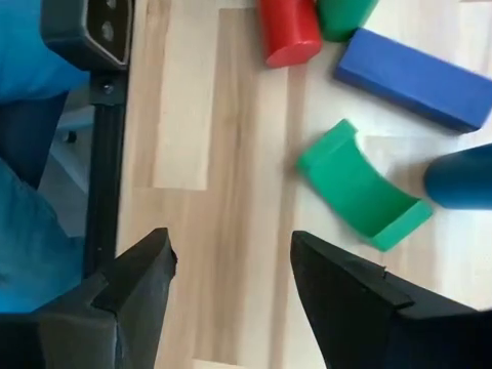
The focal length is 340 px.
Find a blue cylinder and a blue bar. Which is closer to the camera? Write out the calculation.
Blue cylinder: pixel (475, 175), depth ~ 13.7 cm
Blue bar: pixel (428, 86), depth ~ 16.5 cm
Comparison: 13.7 < 16.5
Answer: blue cylinder
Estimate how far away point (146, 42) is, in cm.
20.8
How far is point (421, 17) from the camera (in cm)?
18.0
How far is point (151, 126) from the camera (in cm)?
20.6
